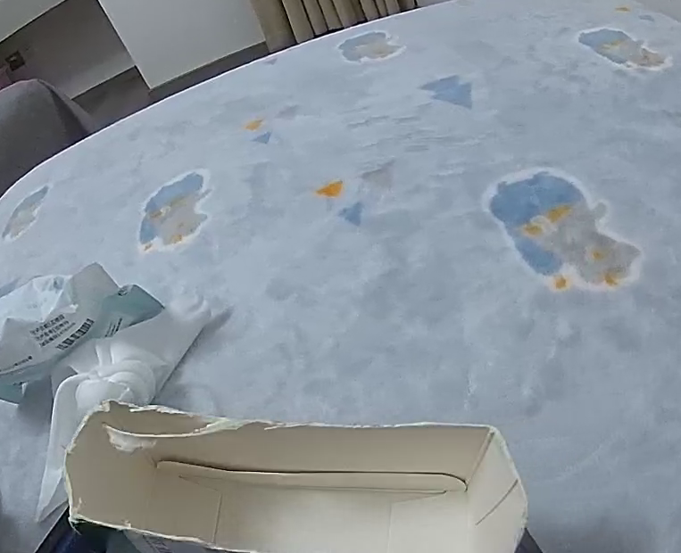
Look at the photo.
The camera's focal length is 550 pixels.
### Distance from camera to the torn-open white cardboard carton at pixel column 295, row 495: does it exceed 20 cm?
no

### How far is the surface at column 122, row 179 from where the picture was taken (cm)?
41.2 cm

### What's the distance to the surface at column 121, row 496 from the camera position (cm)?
9.5 cm

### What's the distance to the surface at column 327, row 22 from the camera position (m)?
1.803 m

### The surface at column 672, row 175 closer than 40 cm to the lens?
yes

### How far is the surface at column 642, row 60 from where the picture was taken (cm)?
32.9 cm

